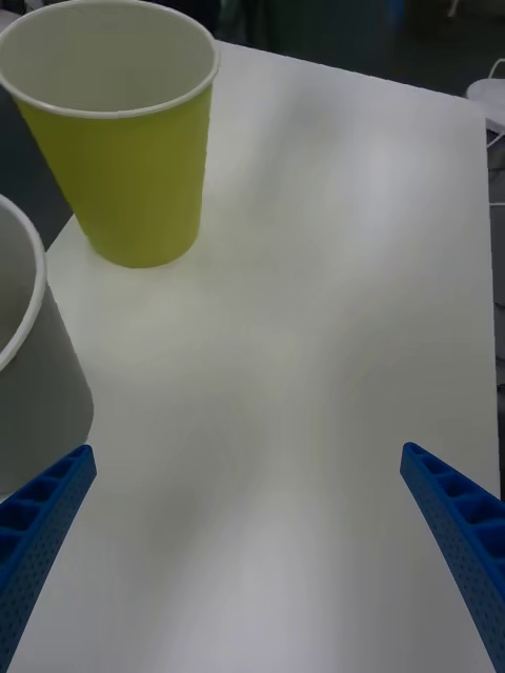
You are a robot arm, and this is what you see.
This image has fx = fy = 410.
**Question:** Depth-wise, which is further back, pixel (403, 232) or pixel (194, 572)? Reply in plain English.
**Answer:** From the camera's viewpoint, the farther of pixel (403, 232) and pixel (194, 572) is pixel (403, 232).

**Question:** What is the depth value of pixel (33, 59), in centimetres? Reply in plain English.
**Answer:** The scene depth at pixel (33, 59) is 41.6 cm.

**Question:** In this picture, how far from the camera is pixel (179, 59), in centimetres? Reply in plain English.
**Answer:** Seen from the camera, pixel (179, 59) lies at a depth of 46.3 cm.

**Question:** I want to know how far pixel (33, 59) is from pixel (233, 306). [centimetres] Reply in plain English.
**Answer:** The distance separating pixel (33, 59) and pixel (233, 306) is roughly 33.4 cm.

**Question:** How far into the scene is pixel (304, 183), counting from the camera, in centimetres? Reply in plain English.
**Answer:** The distance from the camera to pixel (304, 183) comes out to 66.4 cm.

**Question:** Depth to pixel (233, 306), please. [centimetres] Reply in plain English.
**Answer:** The distance from the camera to pixel (233, 306) comes out to 53.3 cm.

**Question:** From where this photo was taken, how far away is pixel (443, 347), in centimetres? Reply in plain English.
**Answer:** Relative to the camera, pixel (443, 347) sits at a depth of 52.8 cm.

